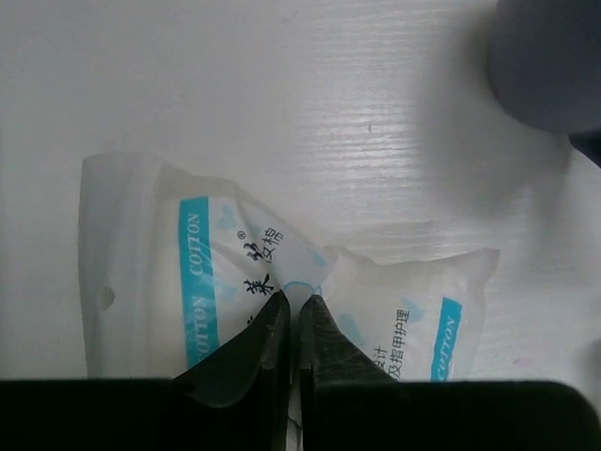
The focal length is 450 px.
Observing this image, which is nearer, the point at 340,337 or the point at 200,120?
the point at 340,337

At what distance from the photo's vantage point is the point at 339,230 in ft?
0.61

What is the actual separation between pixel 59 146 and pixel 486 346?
0.19 m

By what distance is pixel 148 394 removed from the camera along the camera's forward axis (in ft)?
0.11

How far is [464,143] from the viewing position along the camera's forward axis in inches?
7.34

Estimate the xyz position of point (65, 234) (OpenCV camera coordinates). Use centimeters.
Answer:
(-9.6, 0.4, 18.7)

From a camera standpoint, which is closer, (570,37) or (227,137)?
(570,37)

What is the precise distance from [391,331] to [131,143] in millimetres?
128

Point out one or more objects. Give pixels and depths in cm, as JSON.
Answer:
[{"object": "purple mug", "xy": [588, 50], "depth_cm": 11.8}]

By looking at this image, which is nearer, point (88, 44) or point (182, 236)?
point (182, 236)

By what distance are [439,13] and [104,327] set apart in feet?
0.58

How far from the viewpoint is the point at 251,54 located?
191 mm

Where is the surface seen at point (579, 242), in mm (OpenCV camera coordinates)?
(116, 7, 183)

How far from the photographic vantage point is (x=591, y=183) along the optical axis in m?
0.18

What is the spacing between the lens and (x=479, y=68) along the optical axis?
0.19 m

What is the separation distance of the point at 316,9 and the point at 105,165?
10.6 cm

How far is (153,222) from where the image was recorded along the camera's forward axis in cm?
14.9

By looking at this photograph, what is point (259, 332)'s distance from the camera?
10.4 cm
